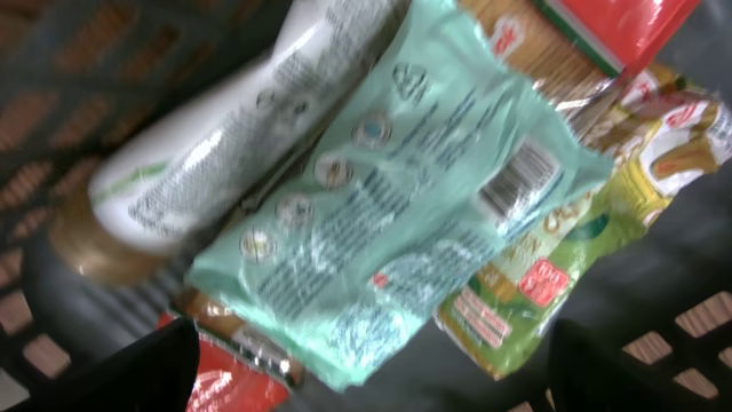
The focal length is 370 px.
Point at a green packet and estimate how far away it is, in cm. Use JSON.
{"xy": [448, 159], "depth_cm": 11.6}
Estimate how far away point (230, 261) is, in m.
0.132
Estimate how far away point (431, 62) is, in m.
0.111
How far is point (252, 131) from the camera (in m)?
0.129
